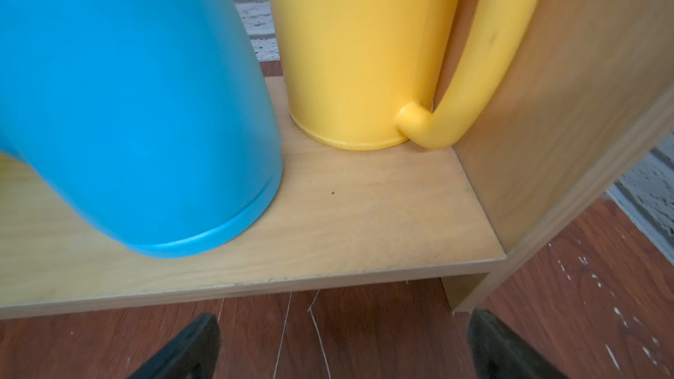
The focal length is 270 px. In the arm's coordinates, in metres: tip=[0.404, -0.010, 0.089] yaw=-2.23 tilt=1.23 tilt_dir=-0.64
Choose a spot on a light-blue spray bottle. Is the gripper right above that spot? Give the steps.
Light-blue spray bottle: pixel (145, 107)
Where the gripper would land: (351, 375)
Gap right in the image ~ -0.058 m
Gap up in the image ~ 0.035 m
Image right, in the arm's axes = (cos(yaw), sin(yaw)) = (cos(-2.23), sin(-2.23)) = (-0.612, -0.790)
Image up, in the arm's axes = (-sin(yaw), cos(yaw)) = (0.790, -0.612)
Move = gap right * image right + gap up * image up = -0.058 * (-0.612, -0.790) + 0.035 * (0.790, -0.612) = (0.063, 0.024) m
Goal = tip + move = (0.404, -0.010) + (0.063, 0.024) = (0.467, 0.014) m
Length of the move = sqrt(0.063**2 + 0.024**2) = 0.067 m
Lined up (within 0.02 m)? 0.067 >= 0.02, so no
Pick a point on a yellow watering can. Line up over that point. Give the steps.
Yellow watering can: pixel (357, 46)
Where the gripper would land: (351, 375)
Gap right in the image ~ 0.005 m
Gap up in the image ~ 0.086 m
Image right, in the arm's axes = (cos(yaw), sin(yaw)) = (cos(-2.23), sin(-2.23)) = (-0.612, -0.790)
Image up, in the arm's axes = (-sin(yaw), cos(yaw)) = (0.790, -0.612)
Move = gap right * image right + gap up * image up = 0.005 * (-0.612, -0.790) + 0.086 * (0.790, -0.612) = (0.065, -0.057) m
Goal = tip + move = (0.404, -0.010) + (0.065, -0.057) = (0.469, -0.067) m
Length of the move = sqrt(0.065**2 + (-0.057)**2) = 0.086 m
Already lined up (within 0.02 m)? 0.086 >= 0.02, so no
